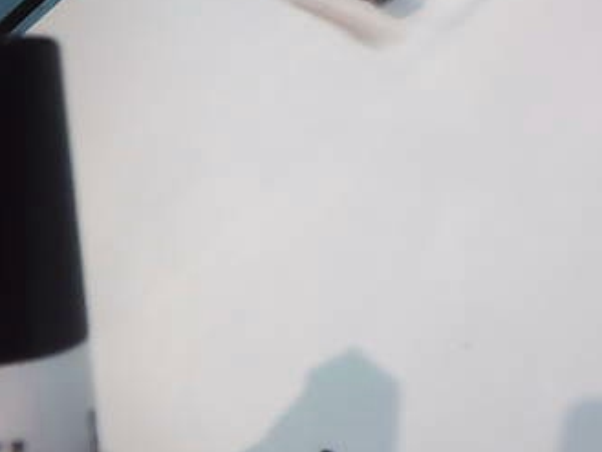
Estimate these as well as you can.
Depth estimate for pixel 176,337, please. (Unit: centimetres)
Estimated at 33.1 cm.

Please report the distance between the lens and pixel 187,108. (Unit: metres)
I'd estimate 0.449 m.

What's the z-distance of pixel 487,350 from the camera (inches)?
Around 9.9 in.

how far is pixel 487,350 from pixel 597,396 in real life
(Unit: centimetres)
I get 3.5 cm.

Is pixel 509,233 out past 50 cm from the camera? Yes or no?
no

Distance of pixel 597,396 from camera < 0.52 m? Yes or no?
yes

